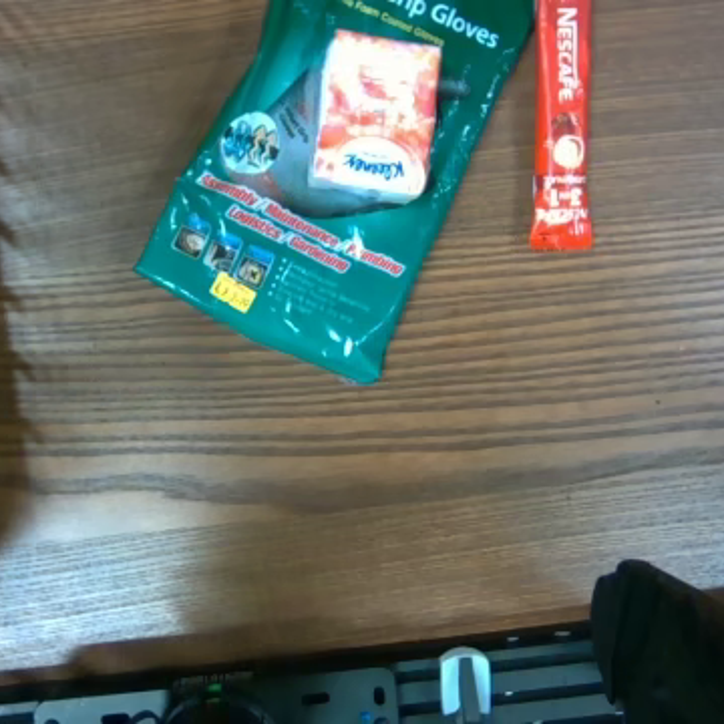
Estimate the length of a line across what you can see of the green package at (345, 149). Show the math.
Actual span ≈ 12.3 cm
Edges: (230, 100), (452, 196)
Span in pixels = √((452 − 230)² + (196 − 100)²) = 242 px
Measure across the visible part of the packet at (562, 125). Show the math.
Actual span ≈ 2.6 cm
Edges: (537, 125), (588, 125)
Span in pixels = 588 − 537 = 51 px
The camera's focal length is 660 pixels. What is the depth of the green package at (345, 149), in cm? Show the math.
Distance = focal length × actual span ÷ span in pixels = 660 × 12.3 ÷ 242 = 33.5 cm
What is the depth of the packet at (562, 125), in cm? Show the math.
Distance = focal length × actual span ÷ span in pixels = 660 × 2.6 ÷ 51 = 33.6 cm
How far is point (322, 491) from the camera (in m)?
0.370
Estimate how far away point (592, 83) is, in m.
0.347
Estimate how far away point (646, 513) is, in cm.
37.2
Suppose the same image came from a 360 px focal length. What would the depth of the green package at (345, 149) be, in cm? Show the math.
Distance = focal length × actual span ÷ span in pixels = 360 × 12.3 ÷ 242 = 18.3 cm
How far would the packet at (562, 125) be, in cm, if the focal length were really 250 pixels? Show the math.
Distance = focal length × actual span ÷ span in pixels = 250 × 2.6 ÷ 51 = 12.7 cm
